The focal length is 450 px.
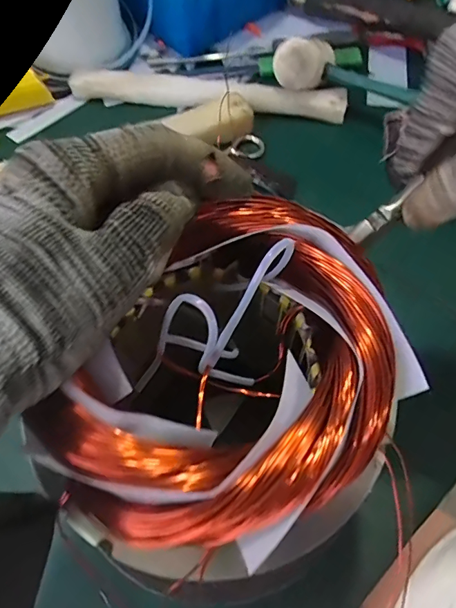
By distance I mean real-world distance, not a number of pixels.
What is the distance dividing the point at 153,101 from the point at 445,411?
16.54 inches

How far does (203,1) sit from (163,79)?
9.7cm

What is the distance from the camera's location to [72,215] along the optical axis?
14.1cm

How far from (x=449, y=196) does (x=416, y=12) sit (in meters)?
0.444

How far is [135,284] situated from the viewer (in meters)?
0.141

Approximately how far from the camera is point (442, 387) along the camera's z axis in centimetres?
35.9

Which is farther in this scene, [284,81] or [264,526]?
[284,81]

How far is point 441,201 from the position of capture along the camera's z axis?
16.8cm

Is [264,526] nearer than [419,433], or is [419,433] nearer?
[264,526]

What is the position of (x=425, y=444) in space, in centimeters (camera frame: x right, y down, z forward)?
(15.0, 10.7, 34.1)

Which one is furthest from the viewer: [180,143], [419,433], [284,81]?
[284,81]

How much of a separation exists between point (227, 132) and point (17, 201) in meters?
0.362

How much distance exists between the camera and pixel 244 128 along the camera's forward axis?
460 mm

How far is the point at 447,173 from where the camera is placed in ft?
0.543

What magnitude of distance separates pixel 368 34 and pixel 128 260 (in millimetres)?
531

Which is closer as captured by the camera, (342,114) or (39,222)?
(39,222)

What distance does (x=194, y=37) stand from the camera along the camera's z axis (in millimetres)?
522

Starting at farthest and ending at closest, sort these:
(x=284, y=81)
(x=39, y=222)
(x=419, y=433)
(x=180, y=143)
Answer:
(x=284, y=81), (x=419, y=433), (x=180, y=143), (x=39, y=222)

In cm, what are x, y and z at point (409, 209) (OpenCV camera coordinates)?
(7.1, -3.7, 17.6)

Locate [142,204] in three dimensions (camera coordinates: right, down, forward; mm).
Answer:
(-30, -34, 156)

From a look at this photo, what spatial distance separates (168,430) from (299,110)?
0.426m

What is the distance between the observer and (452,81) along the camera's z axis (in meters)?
0.157

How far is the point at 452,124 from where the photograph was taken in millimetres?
163
